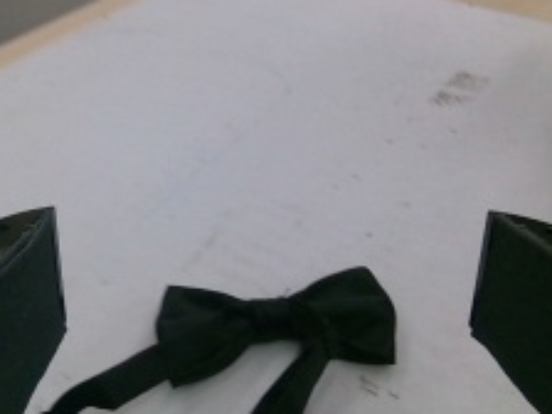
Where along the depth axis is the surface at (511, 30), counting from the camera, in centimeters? About 45.6 cm.
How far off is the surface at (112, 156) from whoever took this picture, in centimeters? About 31.7 cm from the camera.
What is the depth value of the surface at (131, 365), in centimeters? Roughly 18.8 cm.
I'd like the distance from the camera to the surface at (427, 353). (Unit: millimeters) Looks like 230 mm.
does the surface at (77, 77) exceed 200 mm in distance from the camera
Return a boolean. true
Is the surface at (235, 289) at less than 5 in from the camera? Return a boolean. false
